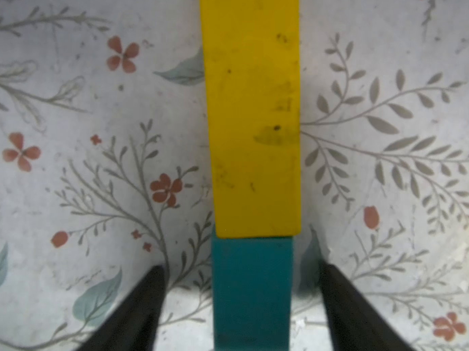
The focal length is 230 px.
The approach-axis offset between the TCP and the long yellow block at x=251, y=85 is 0.7 cm.
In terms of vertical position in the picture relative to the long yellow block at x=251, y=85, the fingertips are further down.
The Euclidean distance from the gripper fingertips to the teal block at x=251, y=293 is 1.5 cm.
